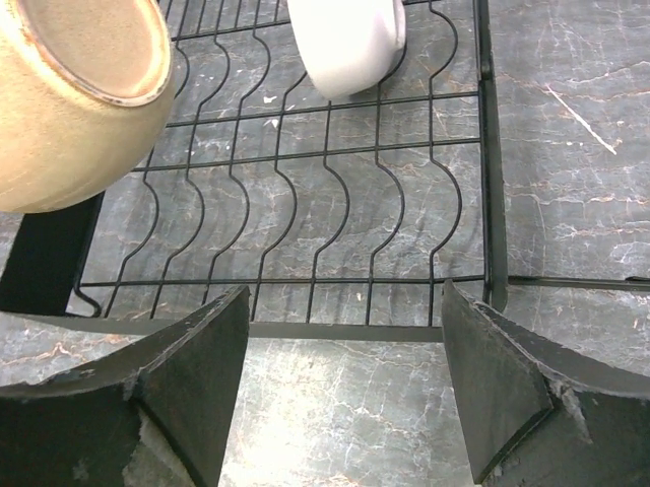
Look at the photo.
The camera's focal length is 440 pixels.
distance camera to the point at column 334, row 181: 31.6 cm
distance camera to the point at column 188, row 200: 34.5 cm
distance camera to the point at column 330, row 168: 29.4 cm
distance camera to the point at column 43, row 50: 13.1 cm
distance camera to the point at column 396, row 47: 28.1 cm
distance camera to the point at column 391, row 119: 32.0 cm
